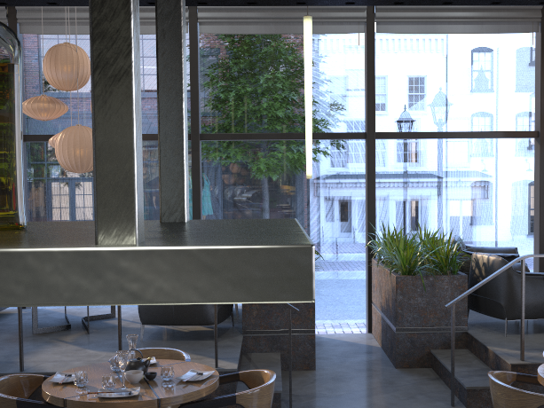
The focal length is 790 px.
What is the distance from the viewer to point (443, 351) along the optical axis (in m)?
7.41

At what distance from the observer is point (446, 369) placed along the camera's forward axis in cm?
685

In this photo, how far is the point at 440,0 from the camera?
140 cm

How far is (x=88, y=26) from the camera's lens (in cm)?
928

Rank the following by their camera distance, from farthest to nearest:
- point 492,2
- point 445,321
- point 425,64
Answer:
point 425,64 → point 445,321 → point 492,2

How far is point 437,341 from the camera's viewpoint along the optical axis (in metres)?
7.51

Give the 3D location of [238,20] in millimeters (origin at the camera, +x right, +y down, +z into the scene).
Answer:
(-388, -2123, 9235)

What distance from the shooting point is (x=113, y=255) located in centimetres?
54

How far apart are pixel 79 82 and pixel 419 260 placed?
3804 mm

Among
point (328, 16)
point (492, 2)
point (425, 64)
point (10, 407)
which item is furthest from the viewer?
point (425, 64)

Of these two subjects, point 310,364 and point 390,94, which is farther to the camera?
point 390,94

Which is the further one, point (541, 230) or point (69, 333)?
point (541, 230)

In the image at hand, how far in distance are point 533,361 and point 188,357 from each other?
2738mm

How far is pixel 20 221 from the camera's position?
0.76 metres

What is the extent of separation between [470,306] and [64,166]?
4.27m

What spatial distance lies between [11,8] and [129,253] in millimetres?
9441

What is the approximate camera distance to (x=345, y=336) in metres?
9.15

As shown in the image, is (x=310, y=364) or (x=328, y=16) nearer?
(x=310, y=364)

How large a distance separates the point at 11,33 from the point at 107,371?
15.4ft

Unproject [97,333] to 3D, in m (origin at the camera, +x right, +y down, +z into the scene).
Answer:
(-1.69, 1.26, 7.67)

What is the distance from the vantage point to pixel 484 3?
4.68 feet

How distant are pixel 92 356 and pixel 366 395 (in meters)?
2.34

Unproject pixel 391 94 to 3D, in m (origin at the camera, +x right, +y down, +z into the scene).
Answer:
(4.02, -3.66, 26.35)
